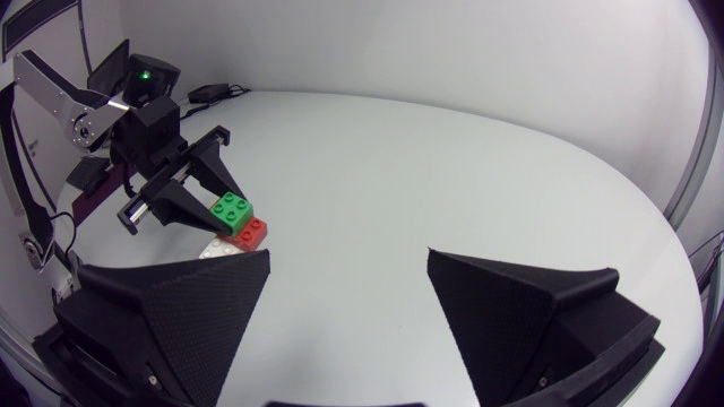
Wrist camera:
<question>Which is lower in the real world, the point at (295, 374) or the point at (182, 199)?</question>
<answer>It's the point at (295, 374).</answer>
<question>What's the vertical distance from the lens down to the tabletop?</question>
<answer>It's 25.7 centimeters up.</answer>
